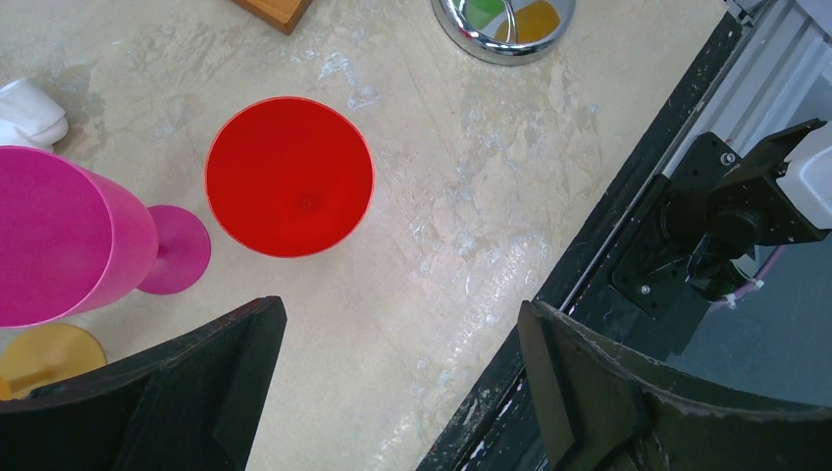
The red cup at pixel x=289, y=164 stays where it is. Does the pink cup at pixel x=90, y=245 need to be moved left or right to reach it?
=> Right.
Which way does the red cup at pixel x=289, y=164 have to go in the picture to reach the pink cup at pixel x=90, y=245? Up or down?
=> Down.
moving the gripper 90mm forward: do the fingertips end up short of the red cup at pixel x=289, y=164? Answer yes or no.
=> Yes.
